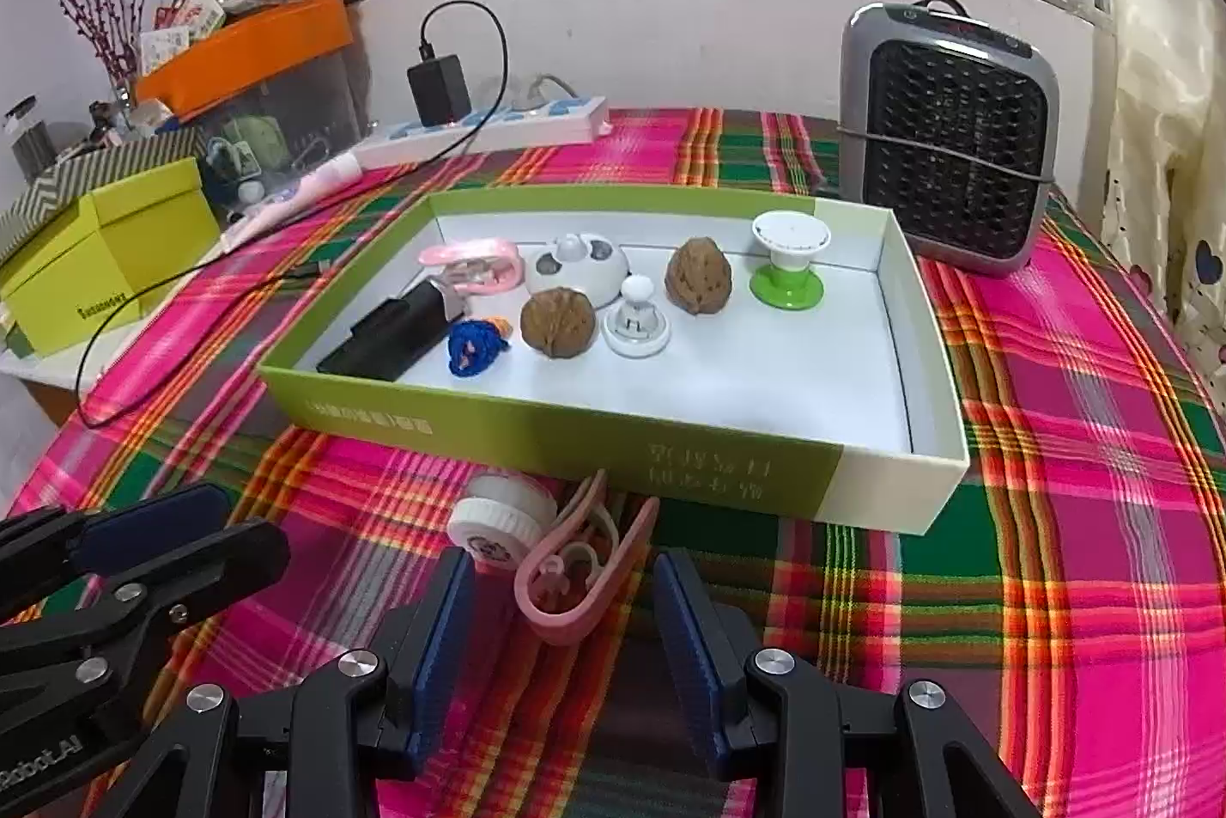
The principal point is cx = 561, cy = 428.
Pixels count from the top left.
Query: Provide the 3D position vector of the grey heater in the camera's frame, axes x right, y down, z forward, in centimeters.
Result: (17.4, -14.4, 15.5)
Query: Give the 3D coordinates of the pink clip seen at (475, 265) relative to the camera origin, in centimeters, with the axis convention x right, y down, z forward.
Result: (-3.9, -7.4, 23.2)
